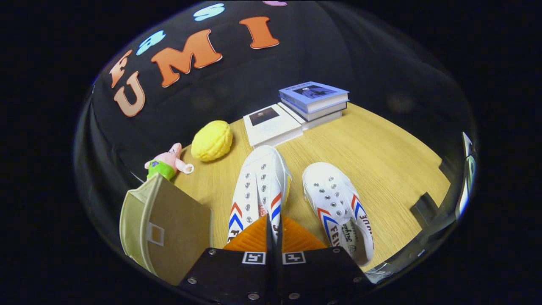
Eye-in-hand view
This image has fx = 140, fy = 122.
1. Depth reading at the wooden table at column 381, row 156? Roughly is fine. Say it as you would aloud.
Eleven inches.
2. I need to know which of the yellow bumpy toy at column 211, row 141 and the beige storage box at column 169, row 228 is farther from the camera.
The yellow bumpy toy.
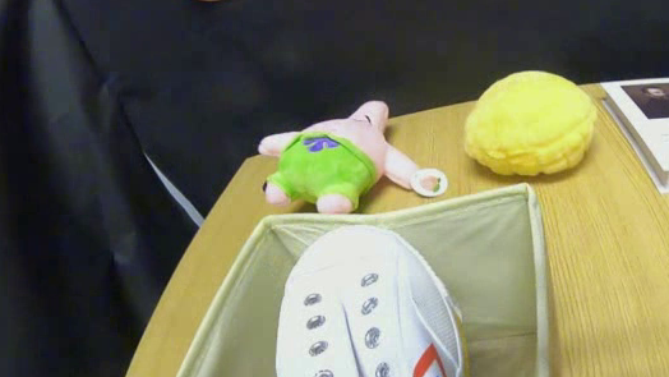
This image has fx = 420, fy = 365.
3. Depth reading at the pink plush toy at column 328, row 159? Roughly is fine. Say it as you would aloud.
Twenty inches.
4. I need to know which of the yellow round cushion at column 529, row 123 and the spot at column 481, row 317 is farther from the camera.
The yellow round cushion at column 529, row 123.
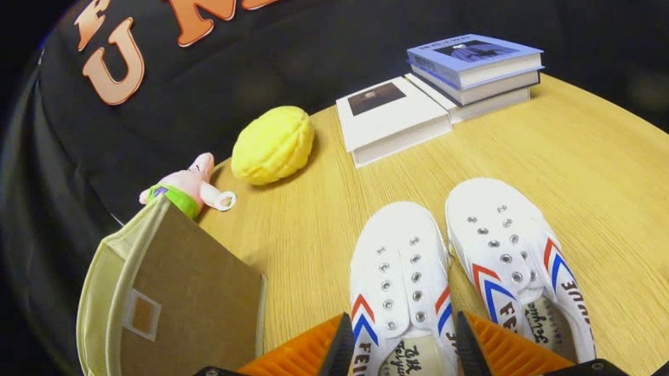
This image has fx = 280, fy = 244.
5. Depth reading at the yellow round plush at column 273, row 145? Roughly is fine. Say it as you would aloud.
Seventeen inches.
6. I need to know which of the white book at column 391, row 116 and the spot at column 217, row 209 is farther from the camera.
The spot at column 217, row 209.
